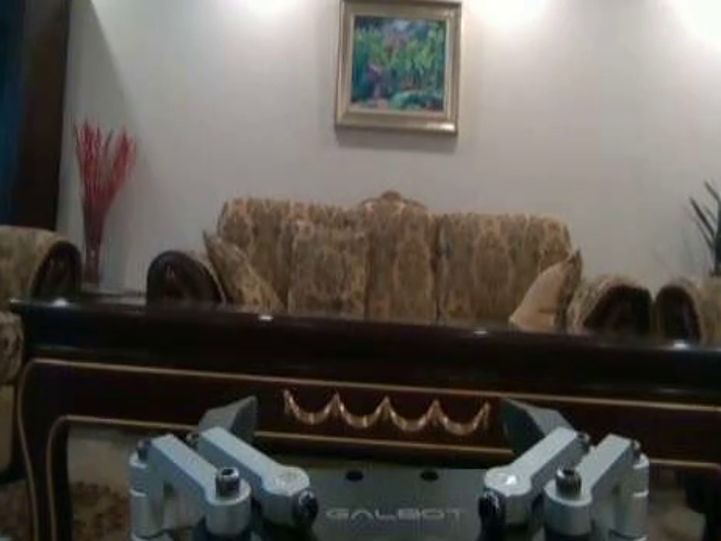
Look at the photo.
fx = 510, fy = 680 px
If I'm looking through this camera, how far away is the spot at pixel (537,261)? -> 283.4 cm
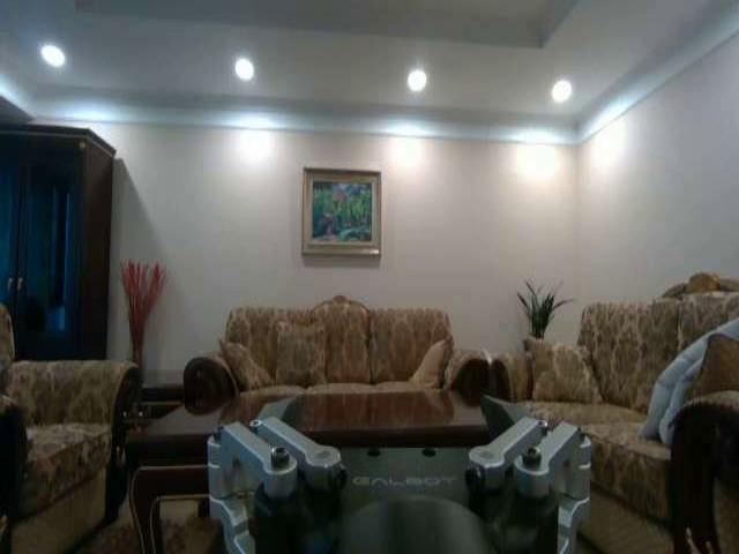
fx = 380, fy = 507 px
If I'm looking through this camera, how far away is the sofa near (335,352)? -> 333.9 cm
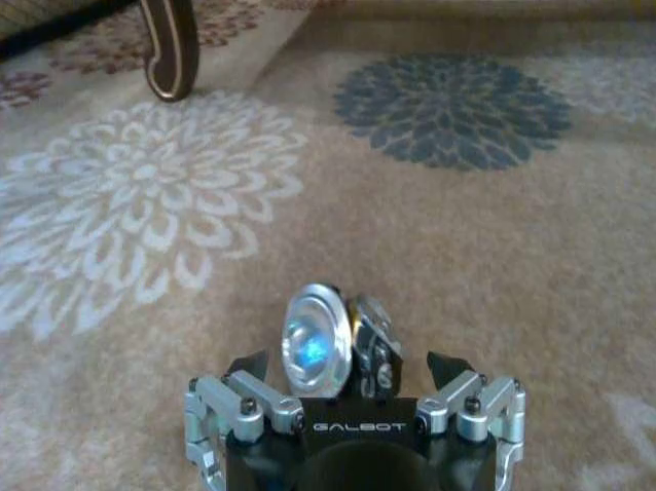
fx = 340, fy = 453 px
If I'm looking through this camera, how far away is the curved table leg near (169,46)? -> 57.3 cm
